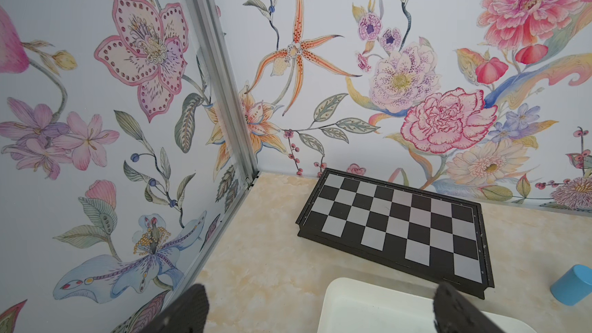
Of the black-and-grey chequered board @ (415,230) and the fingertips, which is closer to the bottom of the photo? The fingertips.
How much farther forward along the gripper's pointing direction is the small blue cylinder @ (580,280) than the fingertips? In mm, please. Around 150 millimetres.
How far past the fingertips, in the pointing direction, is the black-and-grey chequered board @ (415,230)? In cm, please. Around 24.8 centimetres.
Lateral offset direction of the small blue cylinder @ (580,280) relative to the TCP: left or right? Right.
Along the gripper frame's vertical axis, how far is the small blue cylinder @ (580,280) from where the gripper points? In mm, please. Down 182 millimetres.
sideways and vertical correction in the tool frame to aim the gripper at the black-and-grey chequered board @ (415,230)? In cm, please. Right 16.2 centimetres / down 18.6 centimetres.
